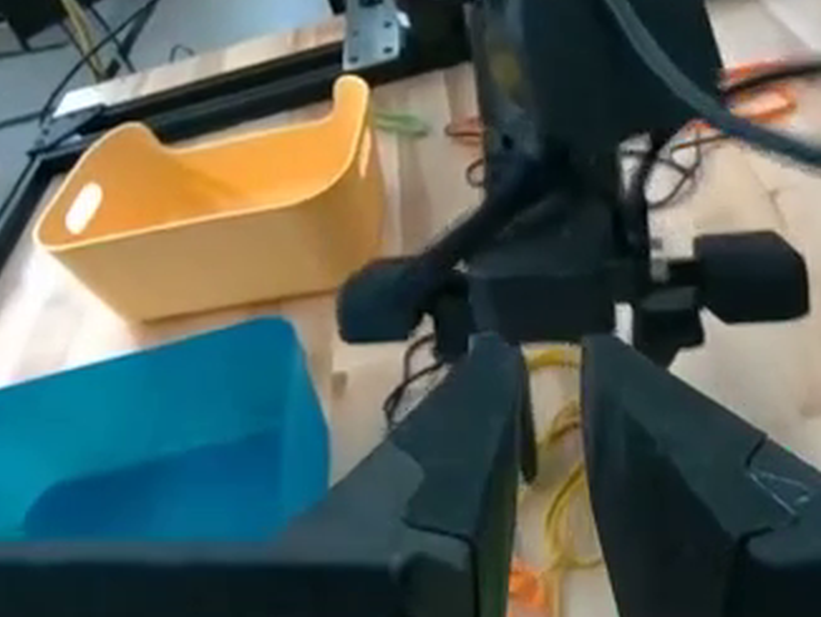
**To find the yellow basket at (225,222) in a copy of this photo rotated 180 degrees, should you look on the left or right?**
right

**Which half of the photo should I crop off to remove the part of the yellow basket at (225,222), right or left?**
left

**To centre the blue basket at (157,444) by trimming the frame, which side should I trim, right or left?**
right

